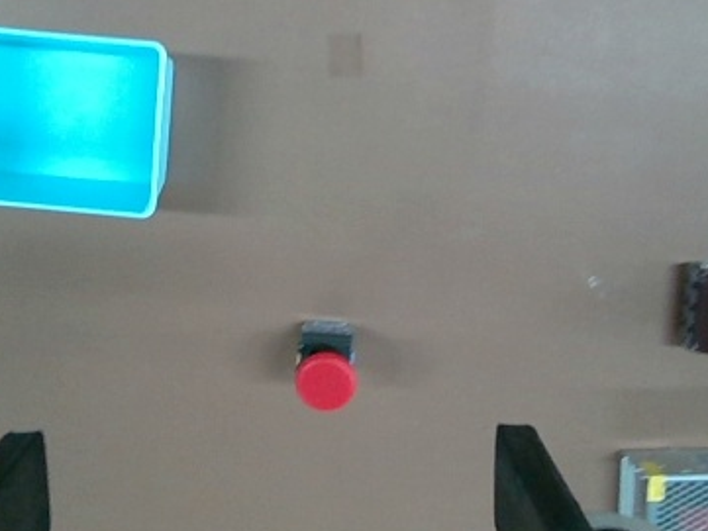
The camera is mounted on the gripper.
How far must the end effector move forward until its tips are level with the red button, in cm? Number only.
31.9

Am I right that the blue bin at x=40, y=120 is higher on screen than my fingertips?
yes

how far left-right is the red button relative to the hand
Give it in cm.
right 1.0

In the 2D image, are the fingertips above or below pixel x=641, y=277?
below

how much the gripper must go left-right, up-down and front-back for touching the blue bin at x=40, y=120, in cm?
left 19.0; up 5.7; forward 37.6

